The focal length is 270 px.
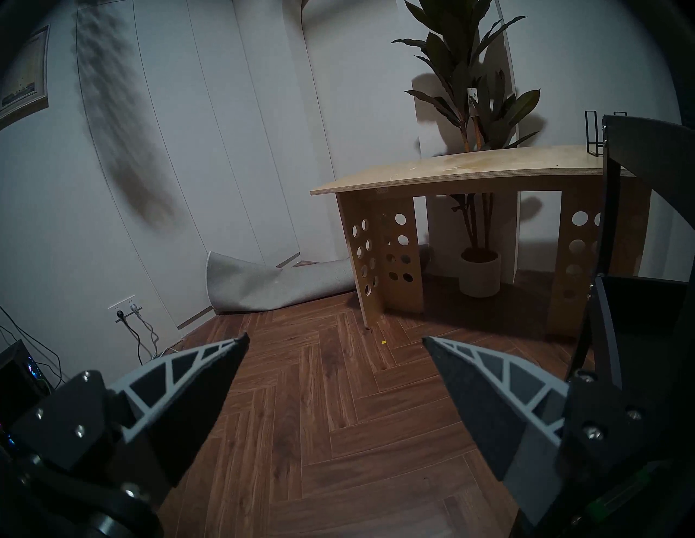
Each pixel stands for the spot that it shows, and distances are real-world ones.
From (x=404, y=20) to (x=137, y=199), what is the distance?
67.80 inches

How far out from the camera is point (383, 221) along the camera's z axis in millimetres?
1257

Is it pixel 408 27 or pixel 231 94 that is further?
pixel 231 94

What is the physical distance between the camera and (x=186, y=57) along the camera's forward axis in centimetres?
141.7

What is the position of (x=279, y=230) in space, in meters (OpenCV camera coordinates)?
(-0.529, -0.313, 2.217)

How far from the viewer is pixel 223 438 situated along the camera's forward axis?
936 millimetres

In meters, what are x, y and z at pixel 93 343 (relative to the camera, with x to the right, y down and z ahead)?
(-1.367, 0.417, 1.214)

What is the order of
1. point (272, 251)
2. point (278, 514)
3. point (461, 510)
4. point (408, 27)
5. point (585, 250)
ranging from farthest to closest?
1. point (272, 251)
2. point (408, 27)
3. point (585, 250)
4. point (278, 514)
5. point (461, 510)

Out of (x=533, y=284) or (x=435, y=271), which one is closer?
(x=533, y=284)

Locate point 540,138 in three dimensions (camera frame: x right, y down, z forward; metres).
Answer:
(1.028, -0.670, 1.195)

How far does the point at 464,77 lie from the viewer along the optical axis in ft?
3.145

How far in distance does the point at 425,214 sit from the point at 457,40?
0.970m

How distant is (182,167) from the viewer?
1.525m

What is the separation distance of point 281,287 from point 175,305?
0.678m

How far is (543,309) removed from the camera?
117.5cm

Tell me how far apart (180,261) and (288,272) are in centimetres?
69.9

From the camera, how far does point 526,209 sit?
1.362 metres

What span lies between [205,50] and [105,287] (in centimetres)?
163.6

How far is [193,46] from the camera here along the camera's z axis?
1426mm

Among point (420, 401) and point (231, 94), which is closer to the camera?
point (420, 401)

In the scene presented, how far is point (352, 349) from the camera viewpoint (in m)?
1.251

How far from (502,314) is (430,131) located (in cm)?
101.3

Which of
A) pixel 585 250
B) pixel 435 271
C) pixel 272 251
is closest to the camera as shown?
pixel 585 250
